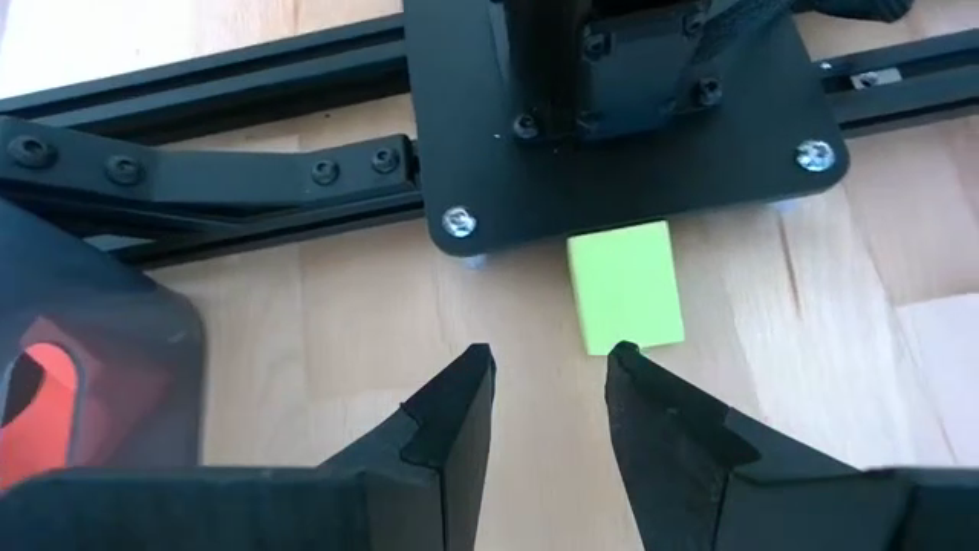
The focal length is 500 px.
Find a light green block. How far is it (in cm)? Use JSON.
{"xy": [626, 288], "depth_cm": 14.8}
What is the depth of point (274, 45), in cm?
18.8
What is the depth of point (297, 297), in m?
0.17
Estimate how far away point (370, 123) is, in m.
0.20
